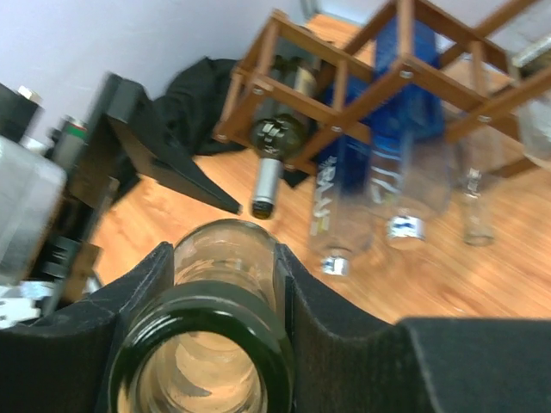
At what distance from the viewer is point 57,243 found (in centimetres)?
18.4

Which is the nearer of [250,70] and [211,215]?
[250,70]

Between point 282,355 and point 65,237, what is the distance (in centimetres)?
15.5

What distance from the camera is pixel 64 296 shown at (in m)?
0.190

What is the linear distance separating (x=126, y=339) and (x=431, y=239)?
0.499m

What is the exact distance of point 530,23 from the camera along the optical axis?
1.432 ft

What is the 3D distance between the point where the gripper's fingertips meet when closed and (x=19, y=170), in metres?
0.078

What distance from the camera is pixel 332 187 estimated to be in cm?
48.1

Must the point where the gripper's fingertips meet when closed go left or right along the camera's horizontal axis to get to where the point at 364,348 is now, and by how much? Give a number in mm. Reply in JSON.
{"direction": "right", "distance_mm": 31}

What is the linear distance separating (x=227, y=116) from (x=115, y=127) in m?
0.299

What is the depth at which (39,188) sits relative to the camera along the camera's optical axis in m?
0.110

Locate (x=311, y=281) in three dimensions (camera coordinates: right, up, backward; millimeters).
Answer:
(10, -21, -103)

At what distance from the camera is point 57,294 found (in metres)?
0.185

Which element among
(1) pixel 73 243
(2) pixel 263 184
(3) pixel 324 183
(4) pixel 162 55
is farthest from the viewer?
(4) pixel 162 55

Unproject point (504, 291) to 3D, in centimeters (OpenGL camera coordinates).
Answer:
(26.7, -10.0, -46.0)

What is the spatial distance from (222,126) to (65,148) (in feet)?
1.096

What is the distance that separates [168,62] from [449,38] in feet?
1.620

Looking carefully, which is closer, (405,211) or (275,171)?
(405,211)

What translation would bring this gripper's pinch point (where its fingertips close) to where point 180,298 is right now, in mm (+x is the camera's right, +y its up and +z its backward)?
(-2, -3, 64)

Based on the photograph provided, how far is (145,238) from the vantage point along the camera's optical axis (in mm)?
647

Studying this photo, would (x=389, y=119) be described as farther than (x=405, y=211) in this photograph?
Yes

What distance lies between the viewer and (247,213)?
613 millimetres

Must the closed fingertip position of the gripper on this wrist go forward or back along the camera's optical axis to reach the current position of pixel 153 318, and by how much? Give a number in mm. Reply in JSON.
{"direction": "back", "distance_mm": 66}

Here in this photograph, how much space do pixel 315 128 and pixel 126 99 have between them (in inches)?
13.13

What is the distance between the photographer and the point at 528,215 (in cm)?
49.6

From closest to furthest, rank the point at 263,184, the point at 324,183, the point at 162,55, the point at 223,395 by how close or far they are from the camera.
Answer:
the point at 223,395
the point at 263,184
the point at 324,183
the point at 162,55

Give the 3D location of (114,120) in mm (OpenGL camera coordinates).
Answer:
(-76, 40, -167)
